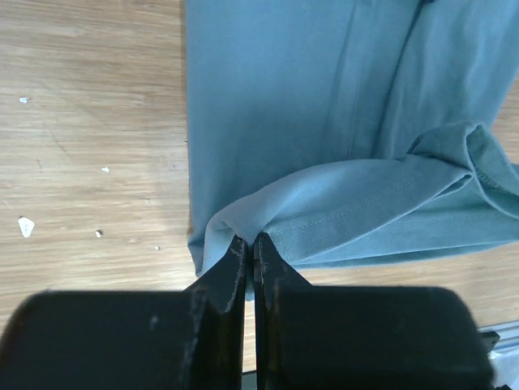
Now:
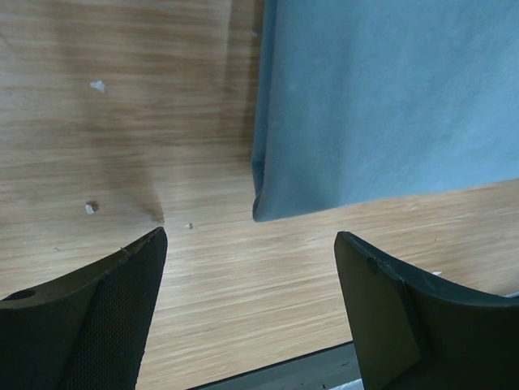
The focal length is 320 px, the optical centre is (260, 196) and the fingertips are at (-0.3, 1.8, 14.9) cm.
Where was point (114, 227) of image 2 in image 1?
[112, 246]
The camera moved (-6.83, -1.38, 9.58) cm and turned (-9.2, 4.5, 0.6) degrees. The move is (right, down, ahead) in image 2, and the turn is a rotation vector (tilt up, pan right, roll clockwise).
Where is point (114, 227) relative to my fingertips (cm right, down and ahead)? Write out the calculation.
In image 1: (112, 246)
Lens distortion: small, but the parallax is too slight for a reliable depth
Depth: about 14.6 cm
Right of the camera = (x - centre x) * depth / focal length = (114 - 260) * 14.6 / 320 = -6.7 cm
Down from the camera = (y - centre y) * depth / focal length = (227 - 196) * 14.6 / 320 = 1.4 cm
From the fingertips = (right, down, depth) - fingertips = (-6.7, 1.4, 14.6) - (-0.3, 1.8, 14.9) = (-6.4, -0.4, -0.3) cm
Between the fingers? no
